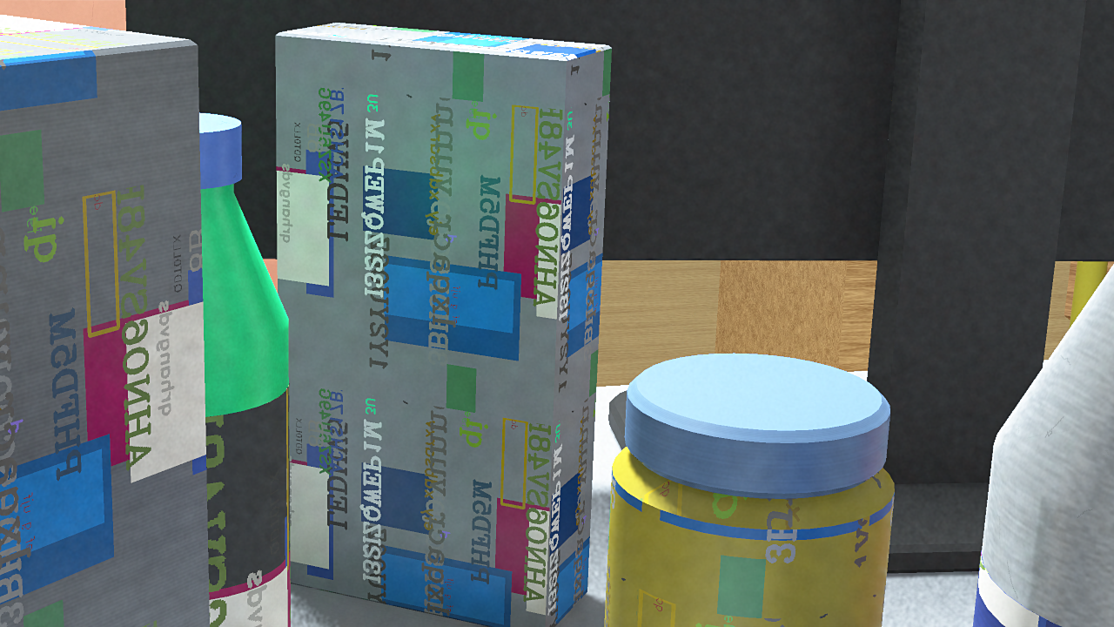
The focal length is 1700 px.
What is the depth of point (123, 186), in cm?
25.1
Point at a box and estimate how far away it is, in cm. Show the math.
Pixel: (441, 314)
Edge pixels: (418, 611), (444, 31)
Span in pixels = √((444 − 418)² + (611 − 31)²) = 581 px
True span ≈ 17.2 cm
Distance from the camera = focal length × true span / span in pixels = 1700 × 17.2 / 581 = 50.3 cm
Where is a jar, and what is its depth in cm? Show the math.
Pixel: (749, 496)
Edge pixels: (611, 490), (894, 490)
Span in pixels = 894 − 611 = 283 px
True span ≈ 6.1 cm
Distance from the camera = focal length × true span / span in pixels = 1700 × 6.1 / 283 = 36.6 cm
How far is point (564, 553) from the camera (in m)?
0.504
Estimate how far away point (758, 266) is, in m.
2.929
